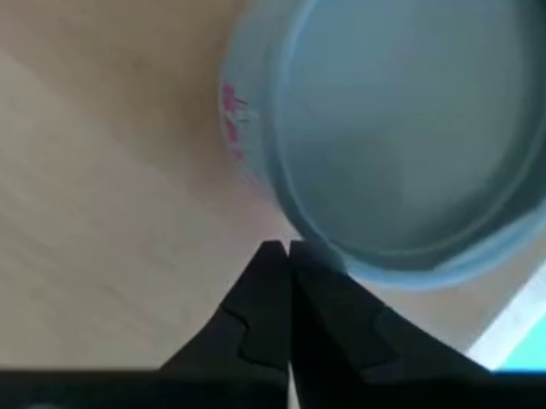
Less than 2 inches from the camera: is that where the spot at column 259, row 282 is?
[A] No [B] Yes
A
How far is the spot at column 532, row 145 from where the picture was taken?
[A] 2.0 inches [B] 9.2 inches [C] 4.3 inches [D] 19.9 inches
C
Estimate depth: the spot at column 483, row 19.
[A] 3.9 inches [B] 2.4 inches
A
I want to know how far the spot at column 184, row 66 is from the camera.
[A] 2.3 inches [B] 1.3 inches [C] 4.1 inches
C
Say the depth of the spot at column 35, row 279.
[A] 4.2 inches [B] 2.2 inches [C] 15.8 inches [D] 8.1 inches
A
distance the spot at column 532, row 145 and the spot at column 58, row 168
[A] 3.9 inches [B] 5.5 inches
A
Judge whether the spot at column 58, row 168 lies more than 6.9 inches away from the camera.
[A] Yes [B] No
B
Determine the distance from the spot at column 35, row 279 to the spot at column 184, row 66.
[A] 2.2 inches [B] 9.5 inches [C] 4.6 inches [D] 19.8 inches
A
